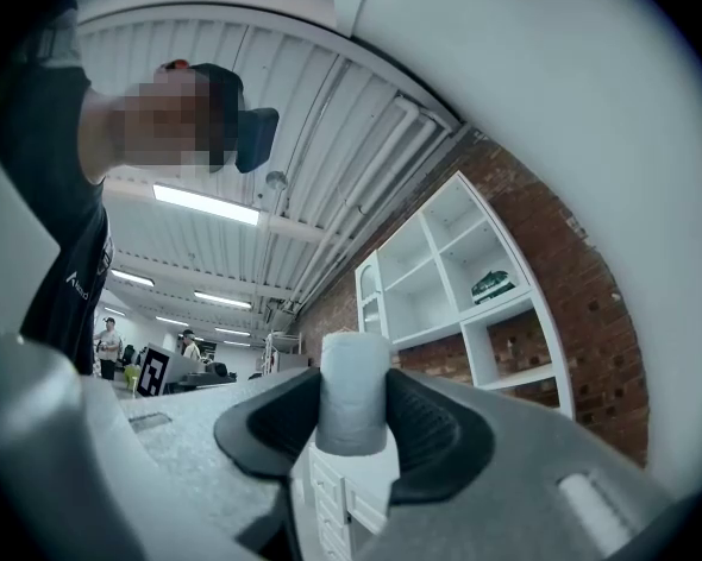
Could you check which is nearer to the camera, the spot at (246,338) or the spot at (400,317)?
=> The spot at (400,317).
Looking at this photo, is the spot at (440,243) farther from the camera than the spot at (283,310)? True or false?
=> False.
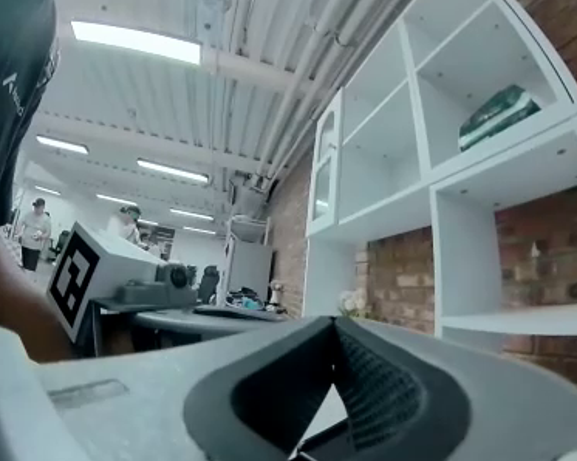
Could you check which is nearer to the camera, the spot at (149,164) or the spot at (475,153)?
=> The spot at (475,153).
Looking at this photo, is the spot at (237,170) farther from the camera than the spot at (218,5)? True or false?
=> True.
